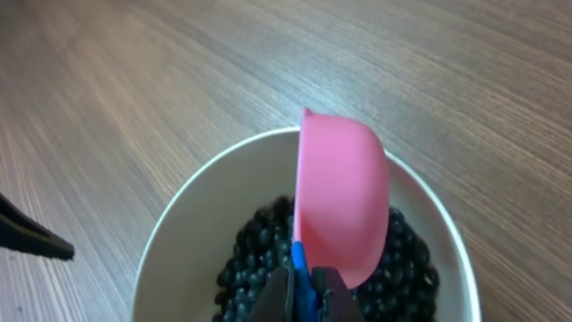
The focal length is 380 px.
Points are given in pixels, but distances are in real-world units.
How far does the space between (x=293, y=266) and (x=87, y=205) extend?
0.372 meters

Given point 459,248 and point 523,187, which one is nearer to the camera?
point 459,248

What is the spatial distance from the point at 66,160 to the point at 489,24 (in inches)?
17.83

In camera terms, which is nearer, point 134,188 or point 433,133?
point 433,133

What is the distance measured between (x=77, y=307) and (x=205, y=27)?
30.8 cm

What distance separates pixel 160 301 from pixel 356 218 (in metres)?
0.141

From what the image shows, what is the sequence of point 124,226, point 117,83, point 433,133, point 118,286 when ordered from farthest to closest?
1. point 117,83
2. point 124,226
3. point 118,286
4. point 433,133

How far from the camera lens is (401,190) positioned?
0.606ft

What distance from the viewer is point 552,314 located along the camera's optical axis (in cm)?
20.3

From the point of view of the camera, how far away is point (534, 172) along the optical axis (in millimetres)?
231

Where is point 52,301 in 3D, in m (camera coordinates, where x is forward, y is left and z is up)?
(0.374, 0.222, -0.134)

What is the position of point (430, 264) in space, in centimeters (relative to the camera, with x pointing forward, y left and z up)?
(19.0, -7.4, -5.3)

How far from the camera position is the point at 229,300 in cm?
23.2

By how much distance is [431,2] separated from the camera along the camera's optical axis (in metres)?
0.306

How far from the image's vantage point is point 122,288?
0.343 meters

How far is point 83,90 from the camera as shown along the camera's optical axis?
0.479 m

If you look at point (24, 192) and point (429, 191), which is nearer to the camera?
point (429, 191)

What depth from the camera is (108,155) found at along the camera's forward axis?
1.359 feet

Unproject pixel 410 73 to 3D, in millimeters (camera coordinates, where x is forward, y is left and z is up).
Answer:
(293, -100, 70)

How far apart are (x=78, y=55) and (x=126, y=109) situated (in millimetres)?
160

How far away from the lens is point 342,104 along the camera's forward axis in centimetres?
31.0

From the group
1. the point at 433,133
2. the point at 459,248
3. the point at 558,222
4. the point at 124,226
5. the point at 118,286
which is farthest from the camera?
the point at 124,226

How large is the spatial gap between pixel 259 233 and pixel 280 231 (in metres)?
0.014
